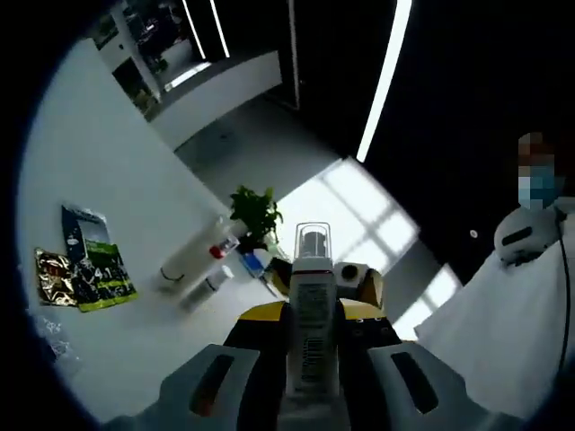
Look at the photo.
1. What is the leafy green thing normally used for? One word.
Decoration
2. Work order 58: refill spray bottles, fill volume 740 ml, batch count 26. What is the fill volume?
740 ml
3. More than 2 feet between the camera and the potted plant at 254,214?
Yes.
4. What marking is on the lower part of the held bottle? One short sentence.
It has a barcode and small printed text.
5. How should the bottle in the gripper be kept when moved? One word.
Upright
